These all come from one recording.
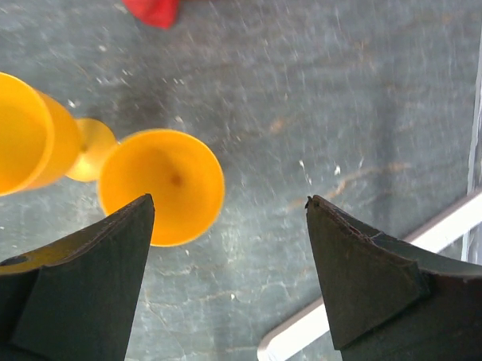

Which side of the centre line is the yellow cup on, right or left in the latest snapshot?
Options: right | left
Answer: left
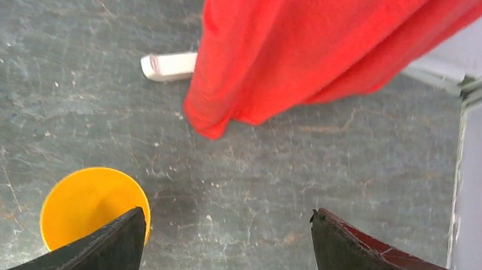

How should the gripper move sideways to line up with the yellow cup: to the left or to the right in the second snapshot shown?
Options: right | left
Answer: left
